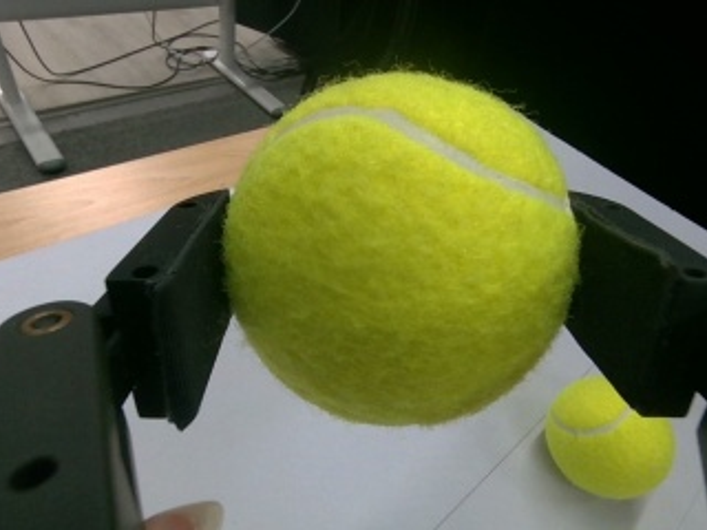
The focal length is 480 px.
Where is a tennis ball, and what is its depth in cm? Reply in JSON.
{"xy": [398, 235], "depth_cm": 7.7}
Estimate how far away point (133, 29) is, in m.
2.181
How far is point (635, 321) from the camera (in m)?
0.085
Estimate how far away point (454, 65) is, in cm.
148.1
